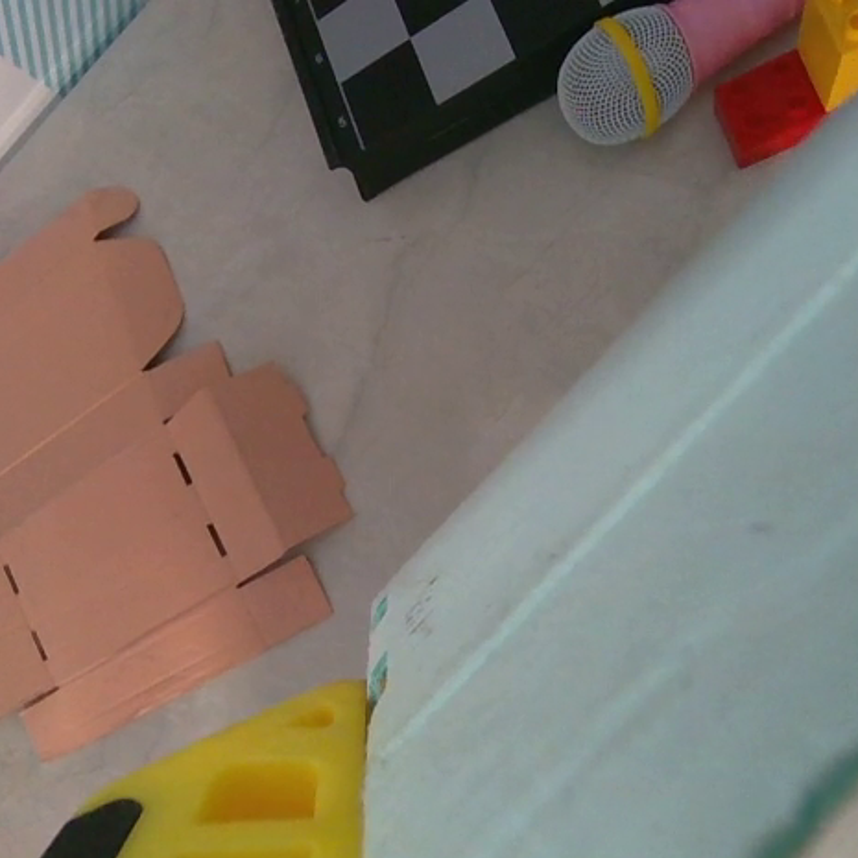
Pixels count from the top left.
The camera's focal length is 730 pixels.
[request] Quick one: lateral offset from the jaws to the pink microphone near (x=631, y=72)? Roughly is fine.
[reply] About 11 cm to the right.
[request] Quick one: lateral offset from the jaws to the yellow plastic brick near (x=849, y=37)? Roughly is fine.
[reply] About 17 cm to the right.
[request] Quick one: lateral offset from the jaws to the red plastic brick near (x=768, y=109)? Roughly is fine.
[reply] About 16 cm to the right.
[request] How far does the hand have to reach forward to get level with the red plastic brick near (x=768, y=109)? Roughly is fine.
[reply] 26 cm.
